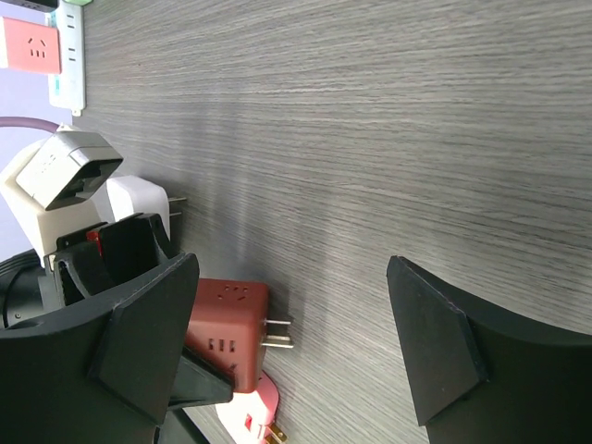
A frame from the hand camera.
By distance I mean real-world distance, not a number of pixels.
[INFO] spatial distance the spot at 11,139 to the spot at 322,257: 0.615 m
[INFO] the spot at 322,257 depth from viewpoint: 0.224 m
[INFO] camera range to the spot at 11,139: 0.579 m
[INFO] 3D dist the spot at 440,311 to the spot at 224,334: 0.149 m
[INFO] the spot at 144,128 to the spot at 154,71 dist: 0.062 m
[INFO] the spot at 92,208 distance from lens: 0.244 m
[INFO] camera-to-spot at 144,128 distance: 0.398 m
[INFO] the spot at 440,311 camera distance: 0.095 m
